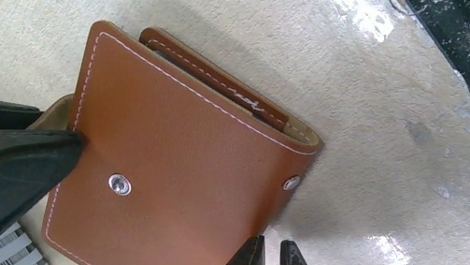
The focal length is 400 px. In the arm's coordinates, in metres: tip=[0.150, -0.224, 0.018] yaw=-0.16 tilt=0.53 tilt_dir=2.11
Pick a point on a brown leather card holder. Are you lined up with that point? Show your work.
Brown leather card holder: pixel (197, 157)
Spot straight below the gripper: (282, 232)
Gap right in the image ≈ -0.024 m
Gap up in the image ≈ 0.035 m
Image right, in the arm's axes = (cos(yaw), sin(yaw)) = (cos(-0.16), sin(-0.16)) = (0.987, -0.159)
Image up, in the arm's axes = (-sin(yaw), cos(yaw)) = (0.159, 0.987)
Move = gap right × image right + gap up × image up = -0.024 × (0.987, -0.159) + 0.035 × (0.159, 0.987) = (-0.018, 0.038) m
New position = tip + move = (0.150, -0.224) + (-0.018, 0.038) = (0.132, -0.186) m
Length of the move = √((-0.018)² + 0.038²) = 0.042 m
Lined up (within 0.02 m)? 0.042 ≥ 0.02, so no
